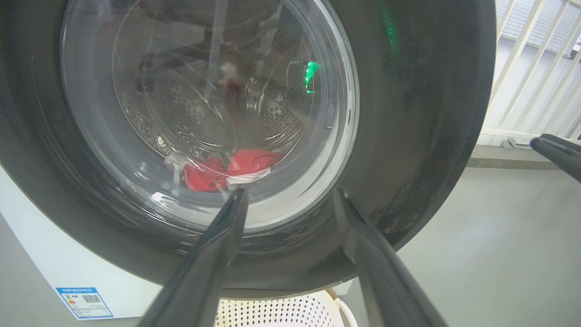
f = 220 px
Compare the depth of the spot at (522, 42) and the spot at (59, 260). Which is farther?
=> the spot at (522, 42)
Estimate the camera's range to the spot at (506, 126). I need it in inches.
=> around 59.4 inches
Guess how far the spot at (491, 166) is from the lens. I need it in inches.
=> around 54.4 inches
